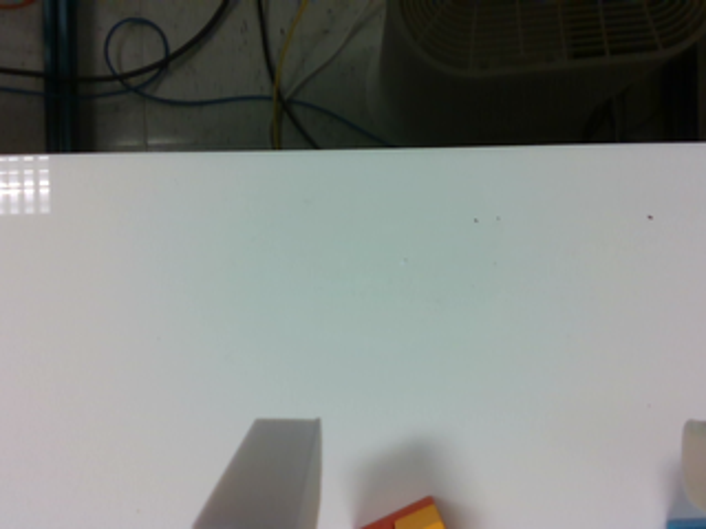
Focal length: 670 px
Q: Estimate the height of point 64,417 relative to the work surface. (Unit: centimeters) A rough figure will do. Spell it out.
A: Zero centimetres
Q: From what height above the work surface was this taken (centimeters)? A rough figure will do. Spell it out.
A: Thirty-one centimetres
